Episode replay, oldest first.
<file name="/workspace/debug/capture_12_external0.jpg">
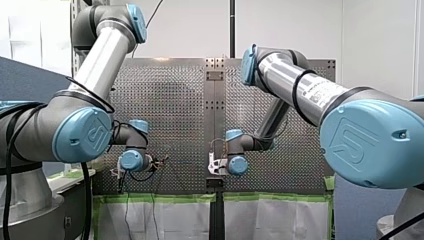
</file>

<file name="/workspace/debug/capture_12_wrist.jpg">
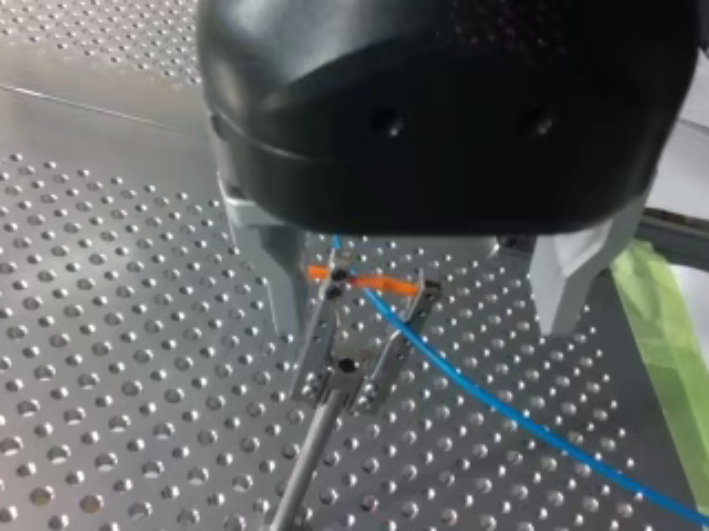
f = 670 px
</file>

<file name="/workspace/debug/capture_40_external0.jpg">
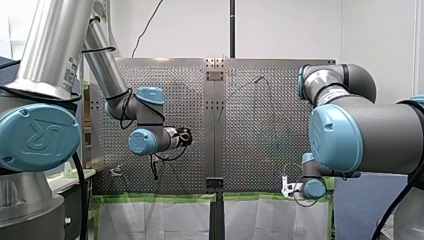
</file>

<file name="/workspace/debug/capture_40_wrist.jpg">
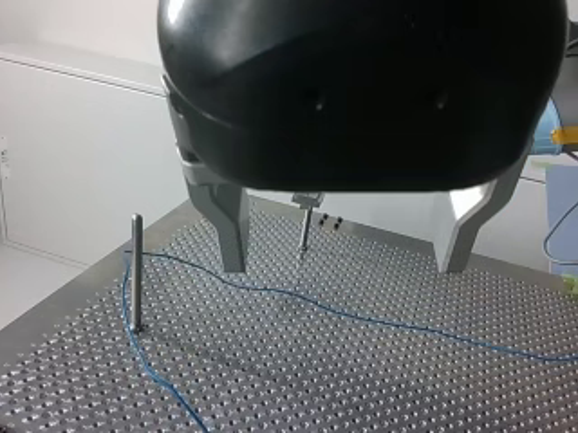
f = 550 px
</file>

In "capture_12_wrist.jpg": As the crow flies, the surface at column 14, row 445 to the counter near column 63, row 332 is 6 centimeters.
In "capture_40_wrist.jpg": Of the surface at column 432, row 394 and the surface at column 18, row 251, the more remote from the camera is the surface at column 18, row 251.
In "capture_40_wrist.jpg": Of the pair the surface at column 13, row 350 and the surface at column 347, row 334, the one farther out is the surface at column 347, row 334.
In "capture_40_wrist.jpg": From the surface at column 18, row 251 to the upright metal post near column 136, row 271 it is 159 centimeters.
